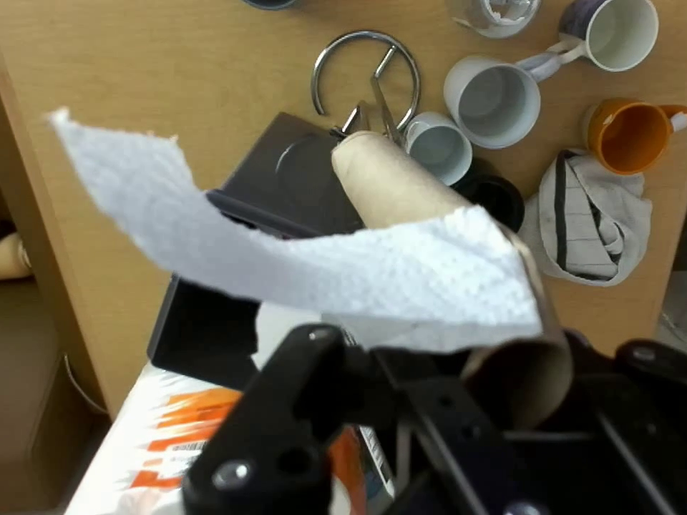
Give me the depth of the spot at pixel (550, 61). Tell me briefly. Around 21.3 inches.
Is the gap between the camera and the spot at pixel (167, 50) smaller than 16 inches? no
The spot at pixel (23, 131) — depth? Tell me briefly. It's 27.2 inches away.
